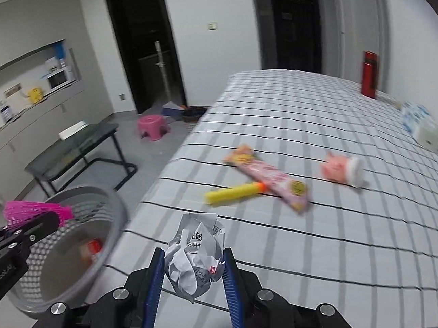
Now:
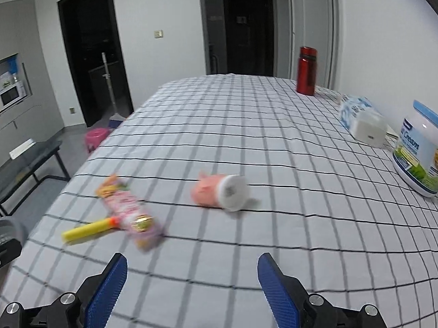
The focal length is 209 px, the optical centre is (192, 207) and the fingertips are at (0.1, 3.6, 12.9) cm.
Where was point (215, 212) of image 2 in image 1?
[342, 187]
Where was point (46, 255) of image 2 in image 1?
[178, 218]
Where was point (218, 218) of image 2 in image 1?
[346, 192]
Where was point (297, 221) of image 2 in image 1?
[396, 201]
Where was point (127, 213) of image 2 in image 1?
[277, 179]
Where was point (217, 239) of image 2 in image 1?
[353, 208]
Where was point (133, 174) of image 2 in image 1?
[257, 148]
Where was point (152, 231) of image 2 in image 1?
[305, 197]
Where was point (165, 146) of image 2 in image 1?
[276, 128]
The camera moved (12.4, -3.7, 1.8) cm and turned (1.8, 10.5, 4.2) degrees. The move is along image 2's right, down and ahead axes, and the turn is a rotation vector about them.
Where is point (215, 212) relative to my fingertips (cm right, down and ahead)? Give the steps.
Same point in image 1: (342, 187)
Lens distortion: too large to triangulate
Depth by eye ≈ 23.3 cm
Right of the camera = (x - centre x) × depth / focal length = (215 - 192) × 23.3 / 209 = 2.6 cm
Down from the camera = (y - centre y) × depth / focal length = (212 - 207) × 23.3 / 209 = 0.6 cm
Offset = (right, down, depth) - fingertips = (2.6, 0.6, 23.3) - (0.1, 3.6, 12.9) = (2.5, -3.0, 10.4) cm
Is that point where the fingertips would close? no
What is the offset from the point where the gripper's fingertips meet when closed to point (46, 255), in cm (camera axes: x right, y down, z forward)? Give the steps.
Same point in image 1: (178, 218)
Lens distortion: too large to triangulate
Depth by eye ≈ 20.5 cm
Right of the camera ≈ -18.0 cm
Down from the camera ≈ 5.8 cm
Offset = (right, down, depth) - fingertips = (-18.0, 5.8, 20.5) - (0.1, 3.6, 12.9) = (-18.1, 2.2, 7.6) cm
Is that point where the fingertips would close? no
